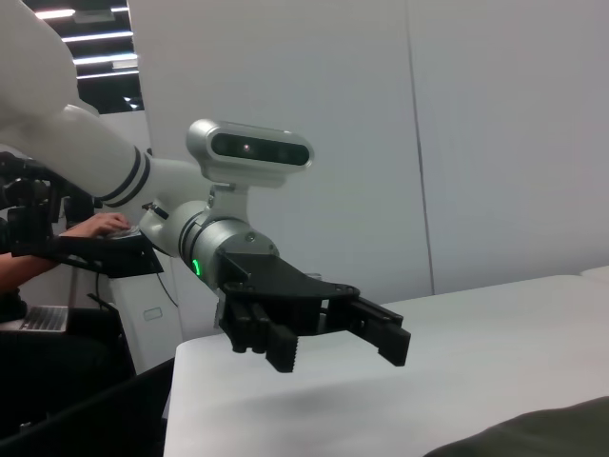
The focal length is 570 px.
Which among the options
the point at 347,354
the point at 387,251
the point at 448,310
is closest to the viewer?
the point at 347,354

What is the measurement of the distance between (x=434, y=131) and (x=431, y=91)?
0.063 m

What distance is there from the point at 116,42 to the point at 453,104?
12.284 feet

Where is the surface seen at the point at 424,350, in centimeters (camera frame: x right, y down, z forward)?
(12.8, 13.4, 64.6)

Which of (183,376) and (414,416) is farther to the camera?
(183,376)

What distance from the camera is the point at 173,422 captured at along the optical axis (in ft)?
1.785

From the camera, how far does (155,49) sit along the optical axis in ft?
2.816

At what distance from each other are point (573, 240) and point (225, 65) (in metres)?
0.630

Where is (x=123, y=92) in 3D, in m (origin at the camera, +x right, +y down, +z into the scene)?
(-1.289, -0.949, 4.004)

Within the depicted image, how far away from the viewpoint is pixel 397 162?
3.049 feet

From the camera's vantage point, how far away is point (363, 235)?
36.80 inches

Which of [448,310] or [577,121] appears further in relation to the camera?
[577,121]

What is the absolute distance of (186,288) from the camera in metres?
0.867

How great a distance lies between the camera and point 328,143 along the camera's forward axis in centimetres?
91.4

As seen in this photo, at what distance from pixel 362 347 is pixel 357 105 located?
15.92 inches

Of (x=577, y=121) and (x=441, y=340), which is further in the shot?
(x=577, y=121)

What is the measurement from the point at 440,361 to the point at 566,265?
46.3cm

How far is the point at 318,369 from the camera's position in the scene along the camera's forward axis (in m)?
0.635

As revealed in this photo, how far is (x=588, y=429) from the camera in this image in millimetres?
415

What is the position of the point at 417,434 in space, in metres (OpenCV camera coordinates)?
(0.084, 0.161, 0.457)

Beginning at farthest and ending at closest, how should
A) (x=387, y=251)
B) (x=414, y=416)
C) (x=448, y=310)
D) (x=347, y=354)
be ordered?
(x=387, y=251) → (x=448, y=310) → (x=347, y=354) → (x=414, y=416)

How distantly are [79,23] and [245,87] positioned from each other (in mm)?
3721

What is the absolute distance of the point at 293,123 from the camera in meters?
0.902
